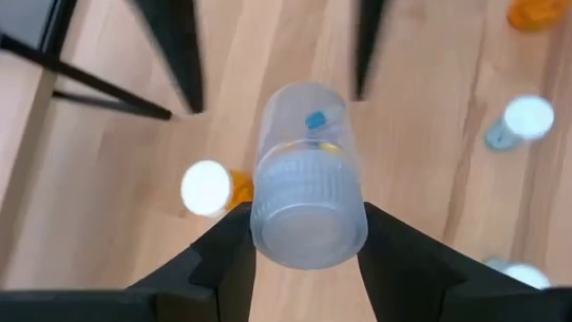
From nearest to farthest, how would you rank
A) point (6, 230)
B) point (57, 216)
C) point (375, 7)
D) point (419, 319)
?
point (419, 319) < point (375, 7) < point (6, 230) < point (57, 216)

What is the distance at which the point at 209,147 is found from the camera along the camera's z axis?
0.35 metres

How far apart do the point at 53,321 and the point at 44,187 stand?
464mm

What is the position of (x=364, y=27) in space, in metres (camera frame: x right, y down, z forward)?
(0.027, -0.046, 0.120)

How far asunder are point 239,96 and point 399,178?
0.17m

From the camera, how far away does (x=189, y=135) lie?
1.181ft

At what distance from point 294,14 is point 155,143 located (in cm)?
20.2

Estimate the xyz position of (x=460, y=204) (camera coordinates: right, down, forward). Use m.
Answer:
(0.139, 0.034, 0.277)

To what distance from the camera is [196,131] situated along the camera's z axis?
0.36m

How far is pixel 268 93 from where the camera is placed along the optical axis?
340mm

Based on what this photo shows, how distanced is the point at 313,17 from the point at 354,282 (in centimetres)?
25.2

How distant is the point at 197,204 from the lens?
271 millimetres

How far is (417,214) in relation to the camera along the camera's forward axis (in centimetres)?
28.5

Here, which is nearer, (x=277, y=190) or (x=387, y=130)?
(x=277, y=190)

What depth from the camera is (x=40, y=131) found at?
0.24 m

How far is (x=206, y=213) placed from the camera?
26.7cm

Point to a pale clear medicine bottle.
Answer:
[307, 166]

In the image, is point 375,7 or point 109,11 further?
point 109,11
